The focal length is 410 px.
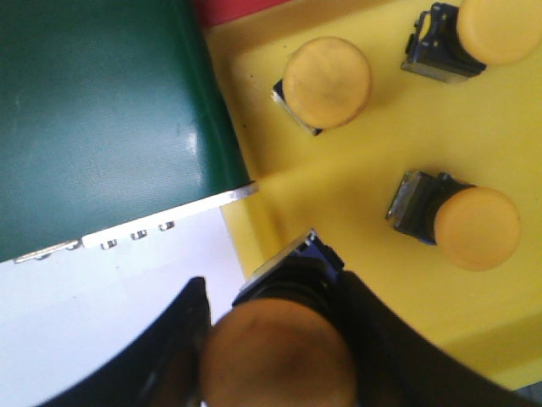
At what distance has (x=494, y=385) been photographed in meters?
0.065

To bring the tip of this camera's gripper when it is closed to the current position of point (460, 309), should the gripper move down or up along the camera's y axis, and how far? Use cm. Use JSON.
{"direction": "down", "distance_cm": 4.3}

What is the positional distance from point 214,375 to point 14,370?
25.3 centimetres

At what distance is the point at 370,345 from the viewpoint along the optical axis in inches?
3.24

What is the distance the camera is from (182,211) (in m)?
0.188

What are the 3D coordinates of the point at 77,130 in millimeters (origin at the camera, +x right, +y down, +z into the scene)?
(-88, -29, 186)

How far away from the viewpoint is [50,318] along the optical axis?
26.7cm

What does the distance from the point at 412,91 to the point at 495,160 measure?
0.228 ft

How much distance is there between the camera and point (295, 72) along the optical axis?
17.9 centimetres

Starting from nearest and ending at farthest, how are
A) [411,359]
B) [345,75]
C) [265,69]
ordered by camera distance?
[411,359] < [345,75] < [265,69]

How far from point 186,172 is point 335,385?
0.128 metres

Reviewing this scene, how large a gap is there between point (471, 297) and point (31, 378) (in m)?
0.289

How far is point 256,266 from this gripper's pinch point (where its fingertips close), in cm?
12.2

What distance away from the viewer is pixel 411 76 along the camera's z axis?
25.8 centimetres

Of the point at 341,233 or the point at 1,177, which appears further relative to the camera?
the point at 341,233

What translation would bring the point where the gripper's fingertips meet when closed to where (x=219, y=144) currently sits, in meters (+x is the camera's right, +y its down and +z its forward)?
(-0.026, -0.055, 0.073)

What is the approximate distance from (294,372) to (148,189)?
13.0 centimetres

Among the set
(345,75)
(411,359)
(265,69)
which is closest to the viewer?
(411,359)

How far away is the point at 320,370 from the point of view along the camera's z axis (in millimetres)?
82

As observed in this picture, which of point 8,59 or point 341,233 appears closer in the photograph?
point 8,59

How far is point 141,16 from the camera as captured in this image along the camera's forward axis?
18.3 cm

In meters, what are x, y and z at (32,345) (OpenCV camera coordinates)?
(-0.155, 0.097, 0.268)

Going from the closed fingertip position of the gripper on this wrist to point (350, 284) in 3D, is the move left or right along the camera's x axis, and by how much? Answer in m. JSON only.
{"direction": "right", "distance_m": 0.018}

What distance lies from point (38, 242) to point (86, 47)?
3.53 inches

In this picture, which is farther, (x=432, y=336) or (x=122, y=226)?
(x=432, y=336)

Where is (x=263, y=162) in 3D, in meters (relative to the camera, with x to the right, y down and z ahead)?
(-0.006, -0.020, 0.259)

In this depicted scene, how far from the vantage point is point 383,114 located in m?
0.259
